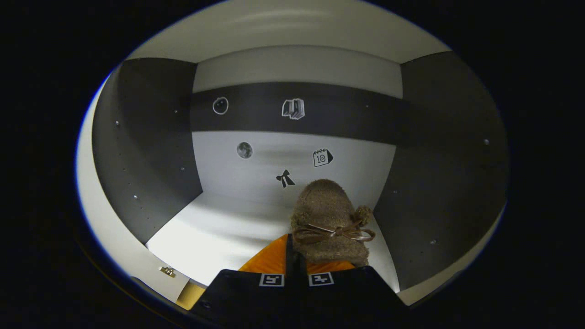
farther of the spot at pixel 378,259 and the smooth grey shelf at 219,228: smooth grey shelf at 219,228
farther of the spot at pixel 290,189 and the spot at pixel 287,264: spot at pixel 290,189
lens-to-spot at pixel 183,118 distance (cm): 26.3
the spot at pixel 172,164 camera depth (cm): 25.4
